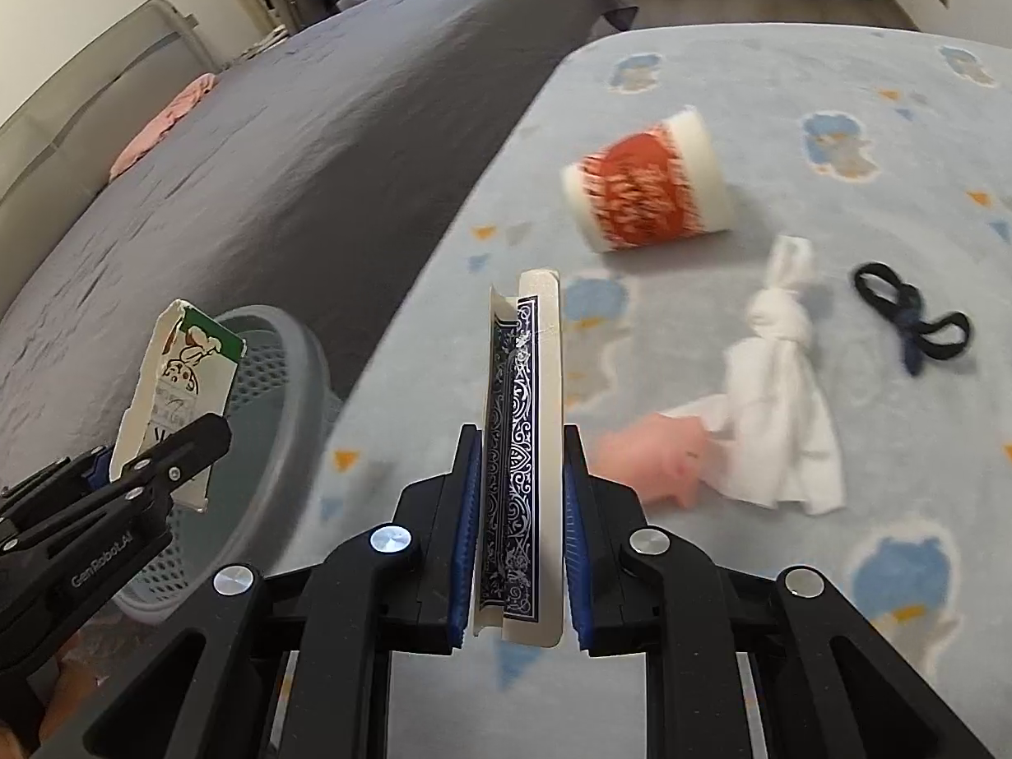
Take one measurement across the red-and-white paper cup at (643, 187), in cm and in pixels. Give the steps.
True size: about 5.9 cm
Opposite edges: (627, 136), (662, 242)
Size in the image = sqrt((662 - 627)^2 + (242 - 136)^2) = 112 px
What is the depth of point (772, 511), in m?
0.173
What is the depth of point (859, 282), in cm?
21.2
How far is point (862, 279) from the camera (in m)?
0.212
